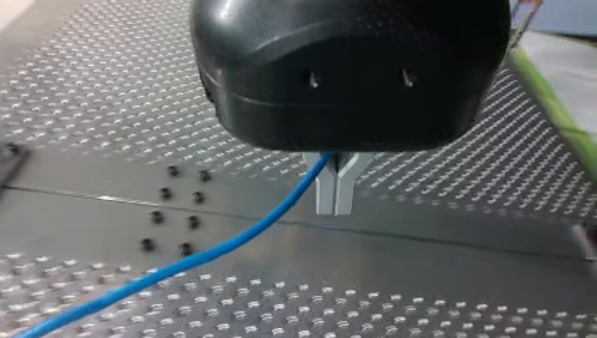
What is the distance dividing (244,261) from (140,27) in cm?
42.5

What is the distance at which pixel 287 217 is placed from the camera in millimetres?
402

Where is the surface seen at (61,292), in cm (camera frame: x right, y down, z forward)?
(-17.1, 7.8, 30.4)

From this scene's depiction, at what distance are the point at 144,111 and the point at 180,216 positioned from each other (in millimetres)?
161

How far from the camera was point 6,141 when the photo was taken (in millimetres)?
398

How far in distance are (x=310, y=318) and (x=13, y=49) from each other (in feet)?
1.55

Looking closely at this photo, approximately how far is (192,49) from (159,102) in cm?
13.8

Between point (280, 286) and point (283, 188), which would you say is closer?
point (280, 286)

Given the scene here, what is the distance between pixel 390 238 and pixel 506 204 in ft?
0.55

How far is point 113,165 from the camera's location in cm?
40.4

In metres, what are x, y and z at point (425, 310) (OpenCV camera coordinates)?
(0.102, 0.107, 0.358)

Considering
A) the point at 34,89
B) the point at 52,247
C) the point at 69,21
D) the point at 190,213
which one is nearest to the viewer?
the point at 52,247

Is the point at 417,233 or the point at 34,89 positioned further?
the point at 34,89

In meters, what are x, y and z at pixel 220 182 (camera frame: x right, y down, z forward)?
(-0.081, 0.000, 0.418)

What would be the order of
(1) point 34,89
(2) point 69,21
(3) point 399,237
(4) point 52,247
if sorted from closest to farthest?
(4) point 52,247, (3) point 399,237, (1) point 34,89, (2) point 69,21

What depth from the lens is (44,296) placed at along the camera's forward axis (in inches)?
11.77

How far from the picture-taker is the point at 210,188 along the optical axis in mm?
408

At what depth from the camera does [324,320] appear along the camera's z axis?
1.088 feet

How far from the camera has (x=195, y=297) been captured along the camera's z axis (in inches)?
12.70

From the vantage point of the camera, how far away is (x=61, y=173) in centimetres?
38.3

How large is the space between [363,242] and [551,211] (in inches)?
9.79

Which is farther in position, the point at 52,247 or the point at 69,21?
the point at 69,21

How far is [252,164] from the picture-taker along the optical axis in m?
0.45
